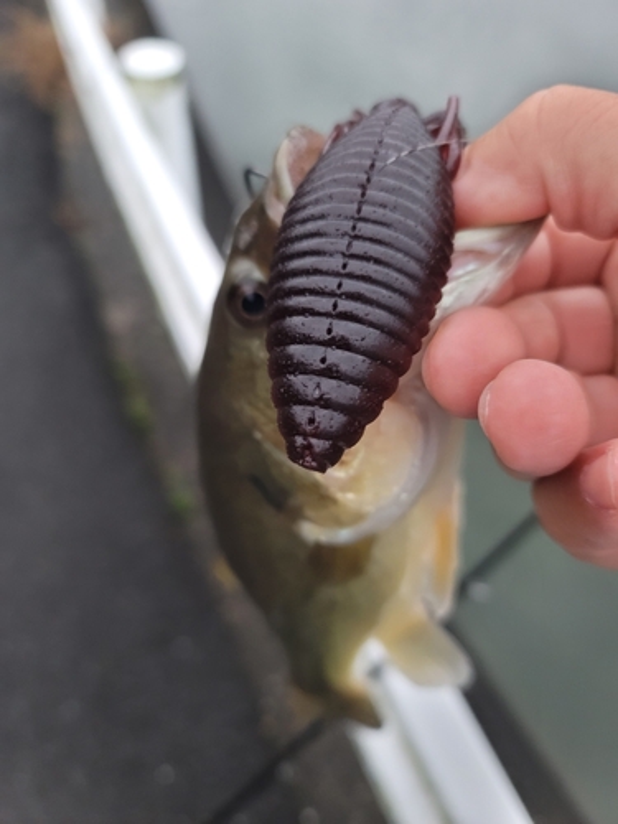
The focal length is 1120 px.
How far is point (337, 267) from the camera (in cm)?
20.6
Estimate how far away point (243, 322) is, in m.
0.26
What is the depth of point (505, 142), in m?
0.24
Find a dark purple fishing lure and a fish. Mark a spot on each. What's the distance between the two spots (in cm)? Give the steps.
Dark purple fishing lure: pixel (360, 276), depth ≈ 20.5 cm
Fish: pixel (351, 508), depth ≈ 27.2 cm
Gap in the image plane ≈ 4.8 cm
Depth gap = 27.2 - 20.5 = 6.7 cm
Distance = √(gap in the image plane² + depth gap²) = √(4.8² + 6.7²) = 8.2 cm
